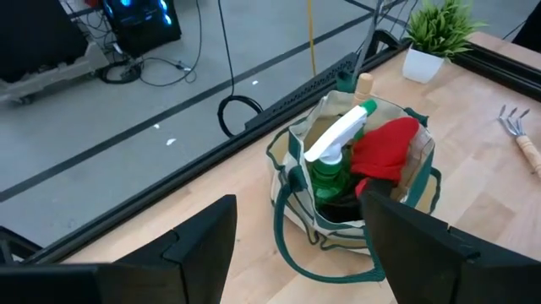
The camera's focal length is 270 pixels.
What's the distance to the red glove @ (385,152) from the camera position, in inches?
It's roughly 12 inches from the lens.

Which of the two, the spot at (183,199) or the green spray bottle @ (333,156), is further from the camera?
The spot at (183,199) sits farther back.

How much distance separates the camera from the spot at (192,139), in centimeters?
Estimated at 161 centimeters.

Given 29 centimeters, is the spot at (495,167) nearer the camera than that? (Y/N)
N

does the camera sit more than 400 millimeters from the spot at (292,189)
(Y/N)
N

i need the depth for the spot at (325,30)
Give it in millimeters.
Approximately 2389 millimeters.

